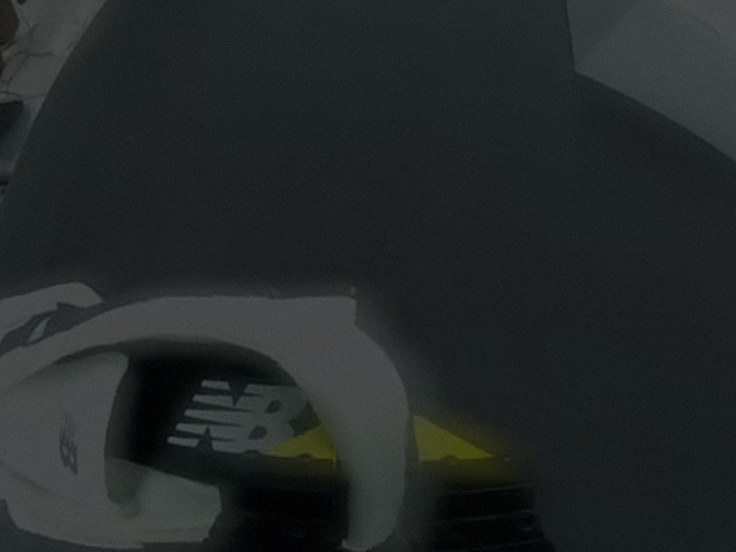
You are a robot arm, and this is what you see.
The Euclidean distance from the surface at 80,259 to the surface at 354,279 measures 6.5 inches.
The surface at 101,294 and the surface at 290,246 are 4.6 inches apart.
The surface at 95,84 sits 8.1 inches from the camera.
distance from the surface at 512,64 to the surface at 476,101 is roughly 1.8 inches
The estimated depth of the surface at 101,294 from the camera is 7.3 inches.
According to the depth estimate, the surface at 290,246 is 7.7 inches from the camera.
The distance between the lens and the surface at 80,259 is 7.4 inches.
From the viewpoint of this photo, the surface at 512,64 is 8.7 inches away.
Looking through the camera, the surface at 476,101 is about 8.5 inches away.
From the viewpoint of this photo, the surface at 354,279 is 7.7 inches away.
